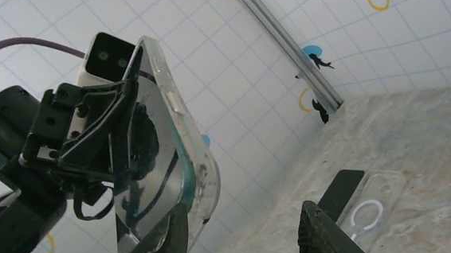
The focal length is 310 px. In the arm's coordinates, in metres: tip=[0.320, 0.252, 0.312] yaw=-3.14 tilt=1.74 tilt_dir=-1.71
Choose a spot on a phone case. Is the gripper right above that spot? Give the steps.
Phone case: pixel (189, 152)
Spot straight below the gripper: below the image
Error right in the image ≈ -0.009 m
Error up in the image ≈ 0.027 m
Image right, in the arm's axes = (cos(yaw), sin(yaw)) = (cos(-3.14), sin(-3.14)) = (-1.000, -0.002)
Image up, in the arm's axes = (-sin(yaw), cos(yaw)) = (0.002, -1.000)
Move = error right × image right + error up × image up = -0.009 × (-1.000, -0.002) + 0.027 × (0.002, -1.000) = (0.009, -0.027) m
Goal = tip + move = (0.320, 0.252) + (0.009, -0.027) = (0.329, 0.225) m
Length of the move = √(0.009² + (-0.027)²) = 0.028 m
Lined up (within 0.02 m)? 0.028 ≥ 0.02, so no
